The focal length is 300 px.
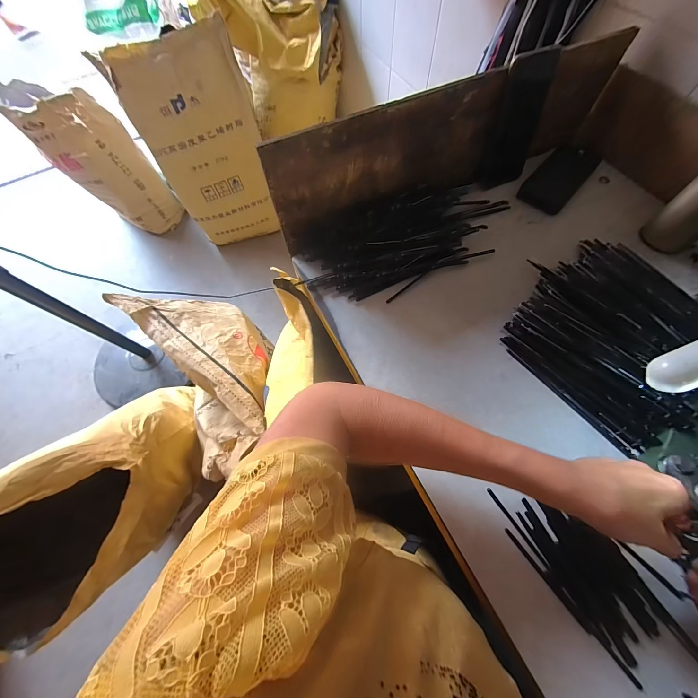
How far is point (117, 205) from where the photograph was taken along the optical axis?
1.396 metres

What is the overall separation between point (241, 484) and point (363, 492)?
0.315 m

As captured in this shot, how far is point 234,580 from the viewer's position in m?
0.124

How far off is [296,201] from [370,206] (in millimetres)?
115

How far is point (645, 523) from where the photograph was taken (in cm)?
21.0

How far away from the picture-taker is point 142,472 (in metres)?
0.481

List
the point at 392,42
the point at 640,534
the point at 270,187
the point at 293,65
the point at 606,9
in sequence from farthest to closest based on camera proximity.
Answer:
the point at 293,65
the point at 392,42
the point at 606,9
the point at 270,187
the point at 640,534

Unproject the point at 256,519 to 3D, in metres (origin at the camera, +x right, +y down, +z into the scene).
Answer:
(-0.047, 0.087, 0.153)

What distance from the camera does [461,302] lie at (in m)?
0.431

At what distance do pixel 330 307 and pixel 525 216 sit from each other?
1.206ft

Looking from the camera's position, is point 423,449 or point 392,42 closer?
point 423,449

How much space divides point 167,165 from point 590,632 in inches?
62.07

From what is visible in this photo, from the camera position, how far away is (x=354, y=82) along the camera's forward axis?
127.5 cm

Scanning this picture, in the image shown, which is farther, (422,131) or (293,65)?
(293,65)

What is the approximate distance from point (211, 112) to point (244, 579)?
4.654ft

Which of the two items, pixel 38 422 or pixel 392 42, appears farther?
pixel 38 422

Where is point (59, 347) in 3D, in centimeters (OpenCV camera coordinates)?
(-124.1, -0.5, 129.1)

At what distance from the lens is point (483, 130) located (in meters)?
0.463

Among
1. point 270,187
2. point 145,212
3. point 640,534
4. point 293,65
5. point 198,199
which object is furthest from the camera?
point 145,212

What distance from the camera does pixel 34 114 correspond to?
1086mm

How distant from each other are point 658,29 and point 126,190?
1732 millimetres

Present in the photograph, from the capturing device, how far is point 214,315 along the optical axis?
63.3 centimetres

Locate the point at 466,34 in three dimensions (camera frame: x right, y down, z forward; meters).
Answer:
(0.296, -0.795, 0.762)
